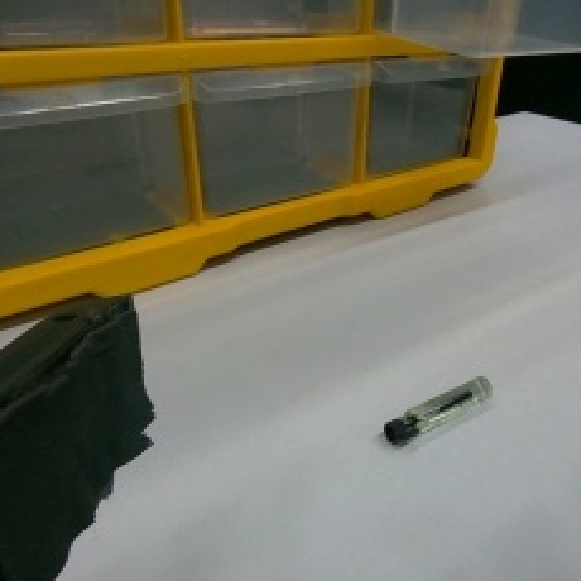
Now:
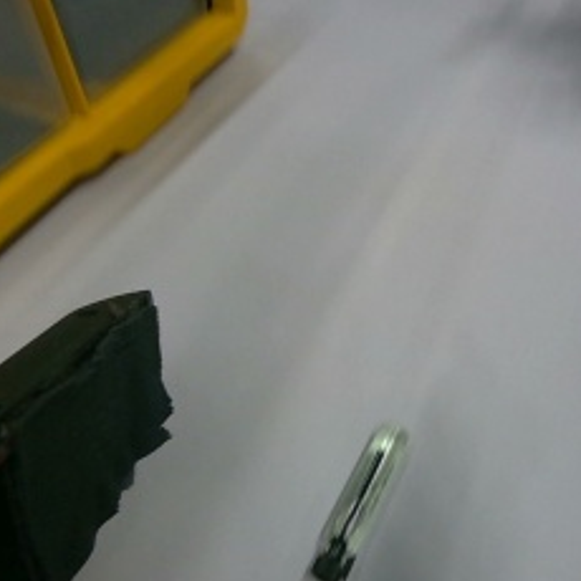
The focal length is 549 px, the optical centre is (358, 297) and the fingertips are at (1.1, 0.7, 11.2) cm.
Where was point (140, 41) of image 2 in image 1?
[411, 158]
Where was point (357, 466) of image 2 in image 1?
[450, 392]
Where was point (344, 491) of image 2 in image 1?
[432, 402]
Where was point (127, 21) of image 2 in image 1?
[407, 143]
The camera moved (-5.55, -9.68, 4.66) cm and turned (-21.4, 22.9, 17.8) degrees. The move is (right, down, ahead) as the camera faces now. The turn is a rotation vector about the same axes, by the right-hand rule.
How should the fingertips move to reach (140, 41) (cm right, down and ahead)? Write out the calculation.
In image 1: (411, 158)
Lens distortion: small
With the camera's turn undone = (411, 158) rotated by (21.4, -22.9, -17.8) degrees = (77, -88)
Shift in y = -88 − 41 = -129 px
Pixels from centre = -88 − 297 = -385 px
Depth = (focal length × move down − pixels from centre × move ahead) ÷ shift = (549 × (-9.68) − (-385) × 4.66) ÷ (-129) = (-5314.32 − (-1794.1)) ÷ (-129) = -3520.22 ÷ (-129) = 27.3 cm
Right of the camera ≈ -11.0 cm
Down from the camera ≈ -12.8 cm
From the fingertips = (right, down, depth) − fingertips = (-11.0, -12.8, 27.3) − (1.1, 0.7, 11.2) = (-12.1, -13.5, 16.1) cm
If I closed now, would that point be between the fingertips? no
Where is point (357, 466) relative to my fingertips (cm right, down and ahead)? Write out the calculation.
In image 1: (450, 392)
Lens distortion: small
With the camera's turn undone = (450, 392) rotated by (21.4, -22.9, -17.8) degrees = (220, 187)
Shift in y = 187 − 466 = -279 px
Pixels from centre = 187 − 297 = -110 px
Depth = (focal length × move down − pixels from centre × move ahead) ÷ shift = (549 × (-9.68) − (-110) × 4.66) ÷ (-279) = (-5314.32 − (-512.6)) ÷ (-279) = -4801.72 ÷ (-279) = 17.2 cm
Right of the camera = (x − centre x) × depth ÷ focal length = (357 − 358) × 17.2 ÷ 549 = 0.0 cm
Down from the camera = (y − centre y) × depth ÷ focal length = (466 − 297) × 17.2 ÷ 549 = 5.3 cm
From the fingertips = (right, down, depth) − fingertips = (0.0, 5.3, 17.2) − (1.1, 0.7, 11.2) = (-1.1, 4.6, 6.0) cm
If I closed now, would that point be between the fingertips? no
